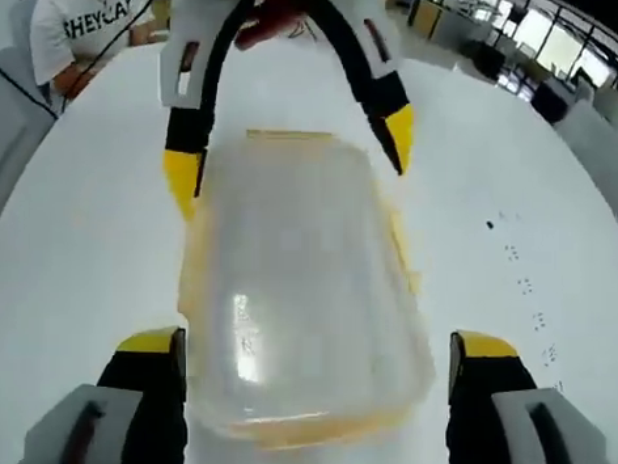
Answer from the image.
Please determine whether pixel <498, 109> is closer to the camera than pixel <431, 184>. Return a boolean. false
Does pixel <393, 256> fall at a range of less than 9 centimetres from the camera? Return a boolean. false
How far is pixel <390, 135> from where the picture was taken? Round it. 15 centimetres
is the camera less than 700 centimetres away from pixel <478, 43>
Return a boolean. true
Tell me which of pixel <458, 25> and pixel <186, 76> sits nearer to the lens. pixel <186, 76>
Pixel <393, 256> and pixel <478, 43>: distance? Round it. 529 centimetres
How distant is pixel <186, 76> from pixel <498, 109>? Round it. 69 centimetres
